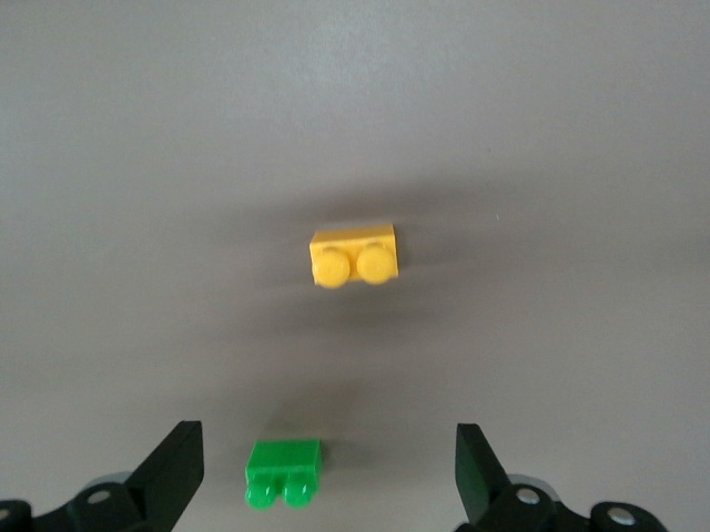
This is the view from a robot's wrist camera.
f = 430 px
### distance camera the block located at 361,254
roughly 30.5 cm

### Is the gripper pointing at the block located at 361,254 tightly enough, meaning within 3.1 cm? Answer yes or no.
no

